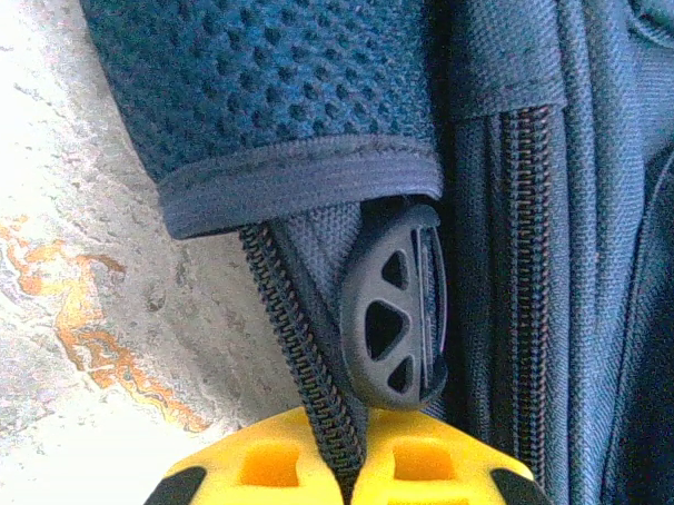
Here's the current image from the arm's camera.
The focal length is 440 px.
how much farther point column 95, row 374 is than point column 607, row 86:
2.3 cm
point column 607, row 118 z-depth:
8.2 cm
farther from lens, the dark plastic buckle at column 396, row 308 or point column 238, row 373:
point column 238, row 373
camera range to point column 273, row 404:
13.4 cm
